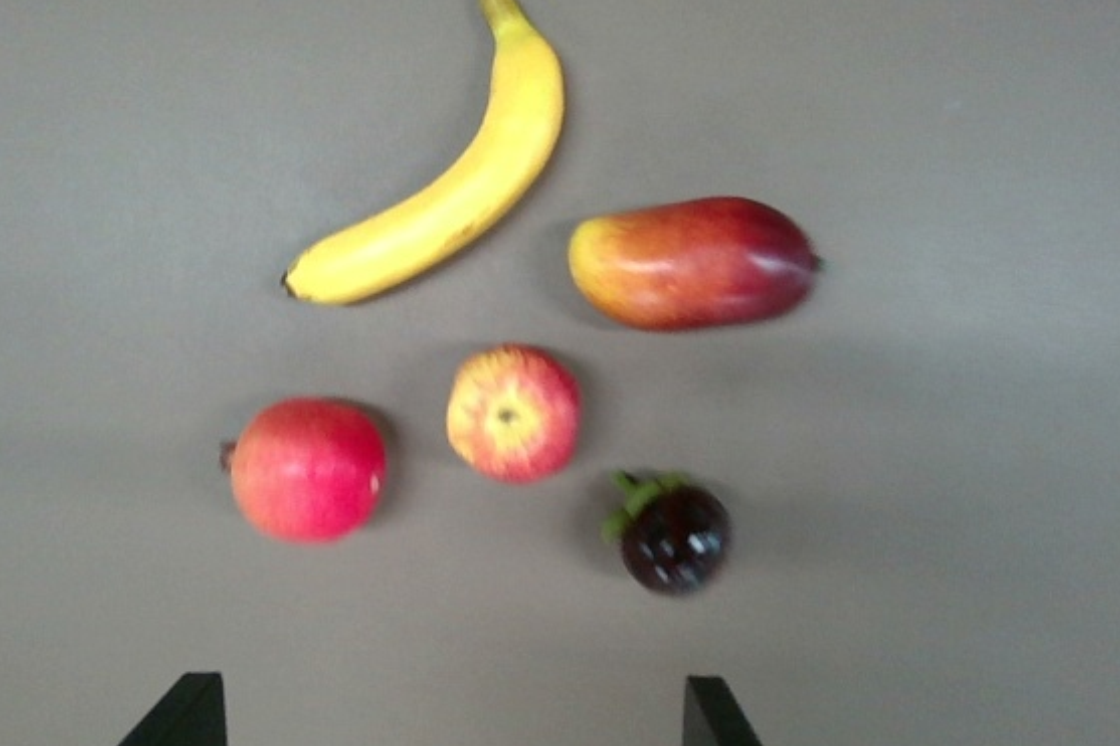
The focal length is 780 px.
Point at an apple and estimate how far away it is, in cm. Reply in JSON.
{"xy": [513, 415], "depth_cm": 37.9}
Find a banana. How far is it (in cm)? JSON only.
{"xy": [449, 185], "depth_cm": 39.0}
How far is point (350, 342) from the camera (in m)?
0.443
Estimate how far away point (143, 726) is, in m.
0.126
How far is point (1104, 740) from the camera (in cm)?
45.3
